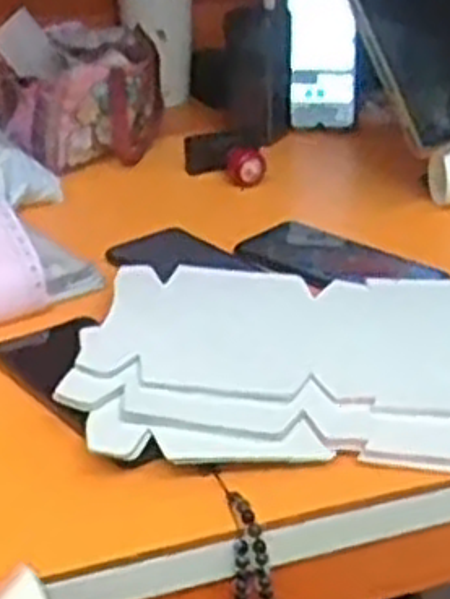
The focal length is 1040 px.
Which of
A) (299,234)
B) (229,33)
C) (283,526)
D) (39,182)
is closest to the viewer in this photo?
(283,526)

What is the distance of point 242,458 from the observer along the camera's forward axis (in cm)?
58.1

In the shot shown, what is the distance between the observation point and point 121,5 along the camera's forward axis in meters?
1.152

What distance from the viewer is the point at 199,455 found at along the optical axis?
0.583 metres

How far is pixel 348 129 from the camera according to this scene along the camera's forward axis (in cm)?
115.5

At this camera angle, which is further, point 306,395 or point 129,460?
point 306,395

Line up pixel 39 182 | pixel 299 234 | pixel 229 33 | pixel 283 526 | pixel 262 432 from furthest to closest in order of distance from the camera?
pixel 229 33, pixel 39 182, pixel 299 234, pixel 262 432, pixel 283 526

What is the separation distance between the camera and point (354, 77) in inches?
44.32

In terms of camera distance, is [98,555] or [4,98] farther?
[4,98]

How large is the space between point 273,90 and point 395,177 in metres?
0.163

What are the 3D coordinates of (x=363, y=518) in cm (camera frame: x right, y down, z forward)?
(7.6, 12.0, 55.9)

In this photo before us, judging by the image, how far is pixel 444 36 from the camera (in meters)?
1.235

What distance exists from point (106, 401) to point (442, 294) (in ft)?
0.912

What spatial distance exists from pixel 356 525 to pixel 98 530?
0.141m

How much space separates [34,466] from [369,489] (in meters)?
0.195

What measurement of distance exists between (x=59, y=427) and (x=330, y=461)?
0.168m

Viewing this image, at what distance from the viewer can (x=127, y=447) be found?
57.9cm

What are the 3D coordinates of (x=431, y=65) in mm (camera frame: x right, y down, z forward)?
(252, -283, 1289)

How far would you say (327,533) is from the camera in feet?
1.820

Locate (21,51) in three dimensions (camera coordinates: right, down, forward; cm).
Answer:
(-20.0, -24.4, 106.5)

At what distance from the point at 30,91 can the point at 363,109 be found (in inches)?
14.19

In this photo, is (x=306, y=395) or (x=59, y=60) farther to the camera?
(x=59, y=60)

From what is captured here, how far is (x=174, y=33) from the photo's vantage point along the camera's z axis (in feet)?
3.871
